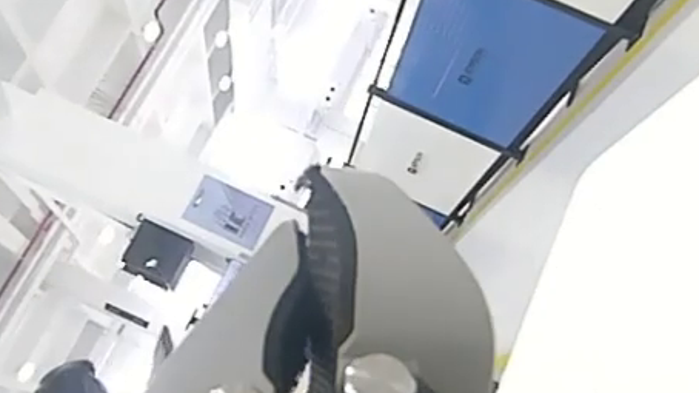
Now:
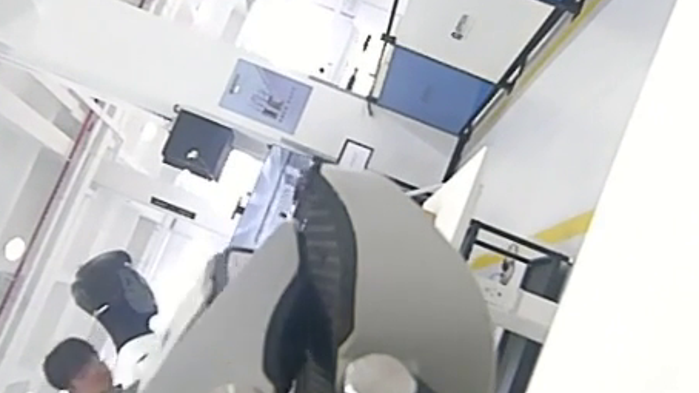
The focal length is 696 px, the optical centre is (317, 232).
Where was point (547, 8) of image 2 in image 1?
[494, 153]
